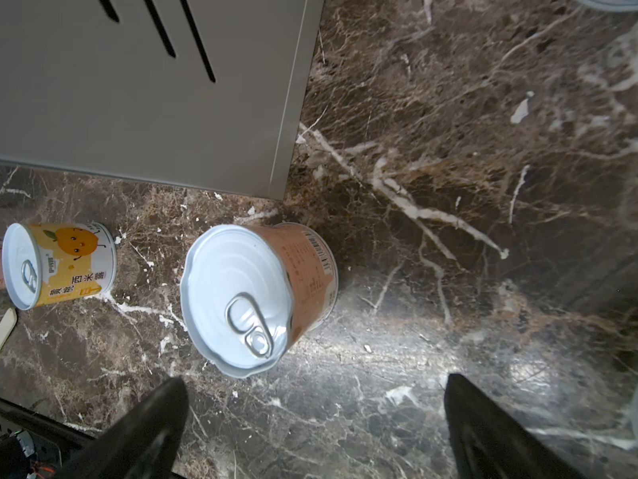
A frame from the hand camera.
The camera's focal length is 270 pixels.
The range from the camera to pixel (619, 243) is 12.3 centimeters.
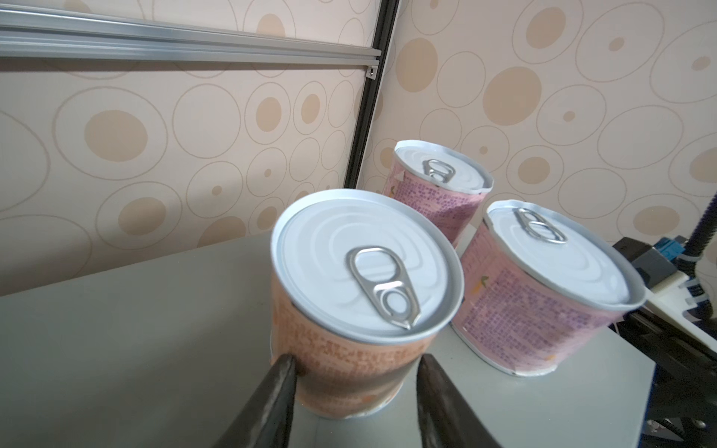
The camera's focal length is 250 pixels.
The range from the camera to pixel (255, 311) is 13.5 centimeters.
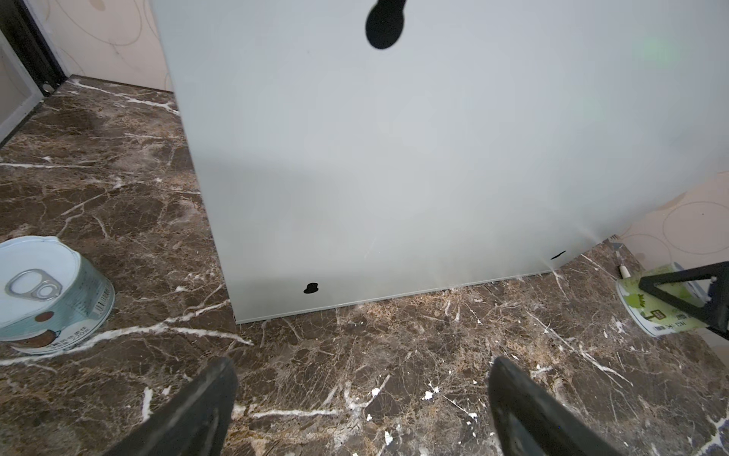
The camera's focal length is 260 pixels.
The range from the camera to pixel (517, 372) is 8.2 centimeters.
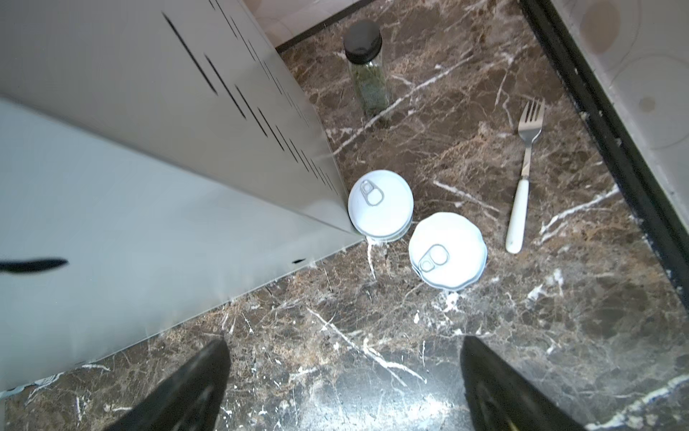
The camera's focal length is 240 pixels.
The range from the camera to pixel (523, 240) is 28.4 centimeters.
